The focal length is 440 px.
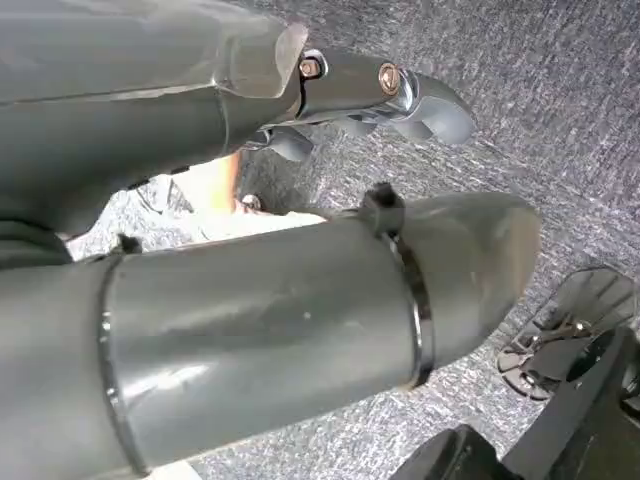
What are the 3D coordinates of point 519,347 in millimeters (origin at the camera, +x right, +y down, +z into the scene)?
(251, 135, 525)

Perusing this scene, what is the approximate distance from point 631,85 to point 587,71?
4.6 centimetres

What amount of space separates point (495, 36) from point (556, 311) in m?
0.333

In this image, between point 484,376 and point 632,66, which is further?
point 484,376

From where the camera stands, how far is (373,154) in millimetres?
608

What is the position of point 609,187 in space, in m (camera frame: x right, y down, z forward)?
(0.321, -0.058, 0.453)

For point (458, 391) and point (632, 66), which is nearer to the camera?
point (632, 66)

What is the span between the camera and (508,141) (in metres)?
0.507

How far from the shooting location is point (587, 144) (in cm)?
46.0

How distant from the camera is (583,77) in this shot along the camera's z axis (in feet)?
1.481

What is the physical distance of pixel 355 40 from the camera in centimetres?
58.8

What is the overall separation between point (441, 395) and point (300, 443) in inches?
11.85

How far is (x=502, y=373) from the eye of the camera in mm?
543

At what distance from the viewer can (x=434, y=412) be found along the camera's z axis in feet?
2.031

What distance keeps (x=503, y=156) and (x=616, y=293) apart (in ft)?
0.663

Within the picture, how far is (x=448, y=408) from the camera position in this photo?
1.988 ft

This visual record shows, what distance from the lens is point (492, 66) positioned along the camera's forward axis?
501mm

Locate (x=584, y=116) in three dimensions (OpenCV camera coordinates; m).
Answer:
(0.294, -0.137, 0.457)

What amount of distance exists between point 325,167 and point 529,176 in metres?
0.289

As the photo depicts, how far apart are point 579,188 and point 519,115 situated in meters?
0.110
